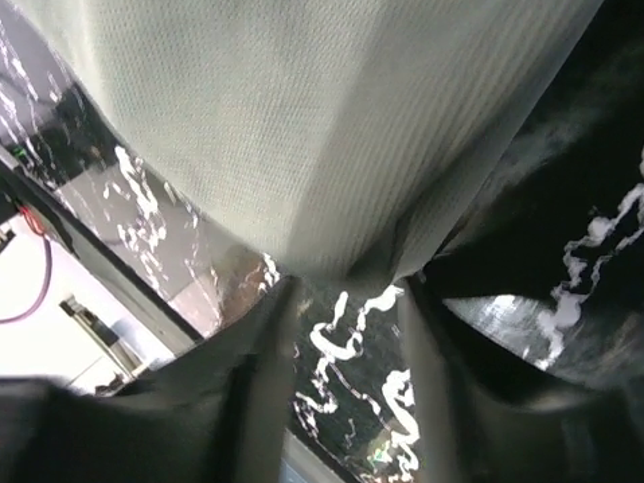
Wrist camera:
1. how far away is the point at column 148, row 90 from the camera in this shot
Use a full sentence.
Seen from the camera, the point at column 148, row 90 lies at a depth of 0.133 meters.
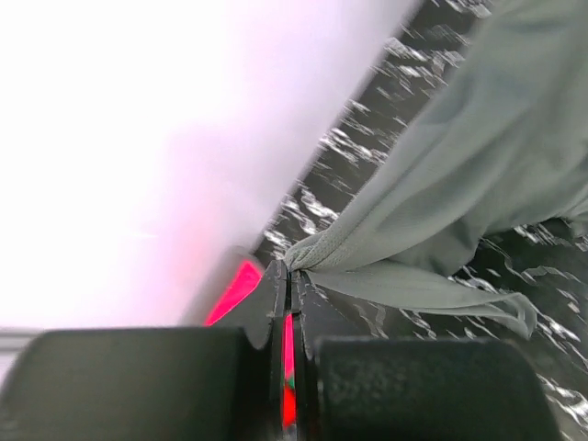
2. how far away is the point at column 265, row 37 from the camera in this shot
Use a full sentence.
Seen from the camera, the point at column 265, row 37 lies at a depth of 0.555 meters.
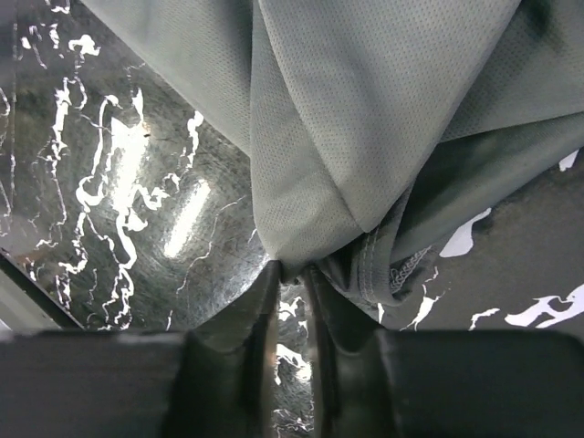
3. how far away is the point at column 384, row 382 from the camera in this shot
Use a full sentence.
Seen from the camera, the point at column 384, row 382 lies at a depth of 0.034 meters.
